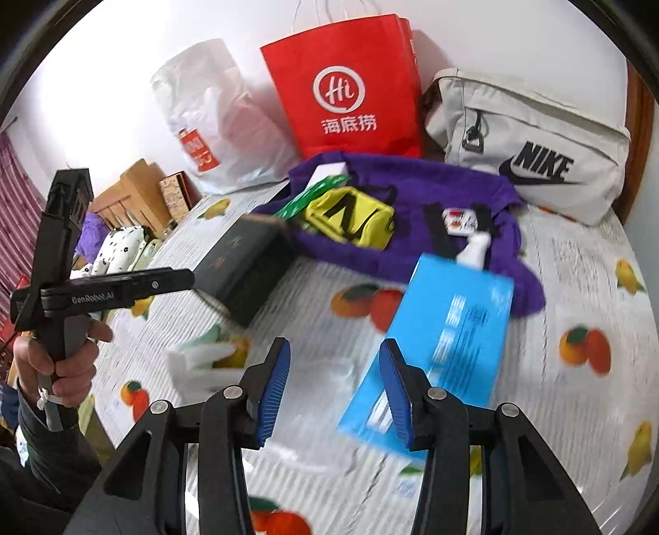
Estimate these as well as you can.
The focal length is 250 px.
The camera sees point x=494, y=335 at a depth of 148 mm.
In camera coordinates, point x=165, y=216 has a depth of 841 mm.
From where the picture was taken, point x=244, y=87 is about 353 mm away.
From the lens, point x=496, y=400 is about 166 mm away.
